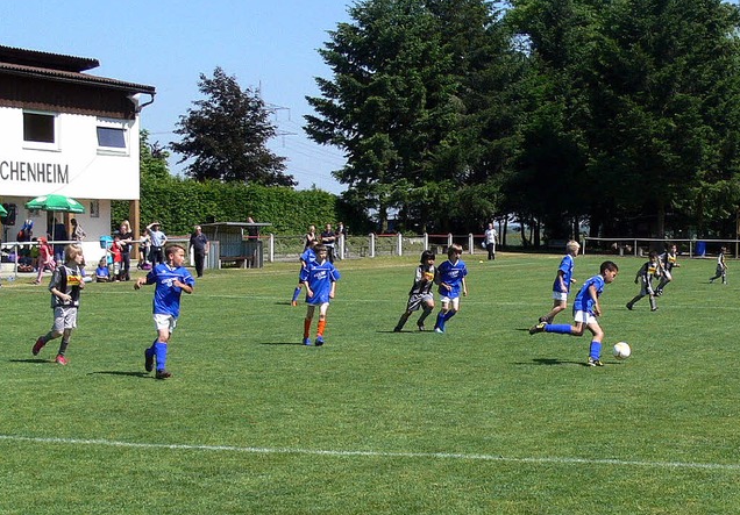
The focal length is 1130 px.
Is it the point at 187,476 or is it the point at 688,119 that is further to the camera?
the point at 688,119

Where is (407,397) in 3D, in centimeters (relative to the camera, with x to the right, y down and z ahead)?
(43, 158, 1280)

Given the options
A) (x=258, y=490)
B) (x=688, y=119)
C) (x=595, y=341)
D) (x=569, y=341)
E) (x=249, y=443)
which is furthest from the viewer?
(x=688, y=119)

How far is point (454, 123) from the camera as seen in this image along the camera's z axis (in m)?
67.7

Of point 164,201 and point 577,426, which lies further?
point 164,201

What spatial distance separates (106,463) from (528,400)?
505 cm

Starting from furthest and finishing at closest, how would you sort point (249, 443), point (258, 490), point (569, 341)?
point (569, 341), point (249, 443), point (258, 490)

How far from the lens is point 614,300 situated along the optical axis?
1141 inches

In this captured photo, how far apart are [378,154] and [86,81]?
24.4 meters

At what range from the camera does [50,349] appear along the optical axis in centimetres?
1747

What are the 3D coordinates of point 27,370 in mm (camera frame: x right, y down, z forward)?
(-4559, 1501, 15012)

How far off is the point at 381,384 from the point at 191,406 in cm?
263

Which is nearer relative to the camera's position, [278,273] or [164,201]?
[278,273]

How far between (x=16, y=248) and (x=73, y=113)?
1062 centimetres

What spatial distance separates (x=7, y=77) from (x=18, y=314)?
71.1 feet

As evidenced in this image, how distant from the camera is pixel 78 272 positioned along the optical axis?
15332mm

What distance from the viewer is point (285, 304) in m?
27.5

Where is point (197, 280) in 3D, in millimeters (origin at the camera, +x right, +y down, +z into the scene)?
(-5686, 766, 37130)

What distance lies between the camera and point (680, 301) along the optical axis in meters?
28.3

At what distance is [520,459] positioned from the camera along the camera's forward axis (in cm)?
934

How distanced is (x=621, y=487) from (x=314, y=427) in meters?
3.52

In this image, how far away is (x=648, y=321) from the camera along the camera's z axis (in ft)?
74.3

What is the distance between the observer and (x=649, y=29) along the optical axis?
66.2 m
